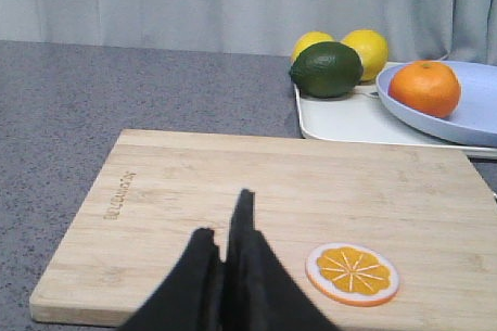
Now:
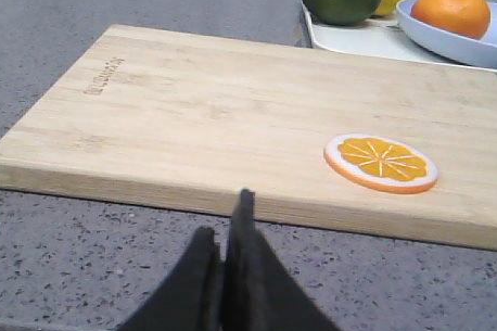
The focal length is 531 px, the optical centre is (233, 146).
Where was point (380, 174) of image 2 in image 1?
[350, 288]
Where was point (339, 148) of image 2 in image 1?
[317, 262]
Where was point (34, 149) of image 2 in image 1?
[68, 287]
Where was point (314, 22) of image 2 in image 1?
[303, 97]
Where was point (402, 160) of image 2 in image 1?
[369, 270]
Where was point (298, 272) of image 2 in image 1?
out of view
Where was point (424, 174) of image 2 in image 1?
[387, 285]
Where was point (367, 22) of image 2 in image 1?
[352, 91]
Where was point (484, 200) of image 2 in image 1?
[436, 306]
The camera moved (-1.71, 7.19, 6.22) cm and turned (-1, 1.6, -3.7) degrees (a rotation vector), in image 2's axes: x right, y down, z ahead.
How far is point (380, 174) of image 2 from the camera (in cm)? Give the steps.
Same point in image 1: (350, 288)
Lens distortion: small
With the camera's turn undone = (350, 288) rotated by (1, -1.6, 3.7) degrees = (325, 284)
Shift in y = 284 - 174 = 110 px
Pixels from centre = 284 - 146 = 138 px
Depth = (focal length * move down - pixels from centre * move ahead) / shift = (531 * 7.19 - 138 * 6.22) / 110 = (3817.89 - 858.36) / 110 = 2959.53 / 110 = 26.9 cm
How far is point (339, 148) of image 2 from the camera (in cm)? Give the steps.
Same point in image 1: (317, 262)
Lens distortion: small
With the camera's turn undone = (317, 262) rotated by (1, -1.6, 3.7) degrees = (294, 257)
Shift in y = 257 - 148 = 109 px
Pixels from centre = 257 - 146 = 111 px
Depth = (focal length * move down - pixels from centre * move ahead) / shift = (531 * 7.19 - 111 * 6.22) / 109 = (3817.89 - 690.42) / 109 = 3127.47 / 109 = 28.7 cm
